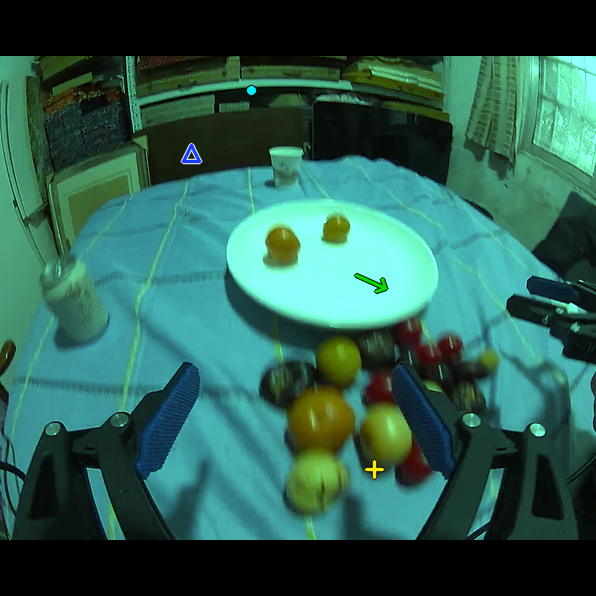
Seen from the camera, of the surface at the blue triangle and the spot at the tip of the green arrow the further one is the surface at the blue triangle.
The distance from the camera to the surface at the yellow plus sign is 16 cm.
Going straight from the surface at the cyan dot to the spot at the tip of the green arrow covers 137 cm.
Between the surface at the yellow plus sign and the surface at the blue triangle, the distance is 141 cm.
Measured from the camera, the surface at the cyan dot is 106 cm away.
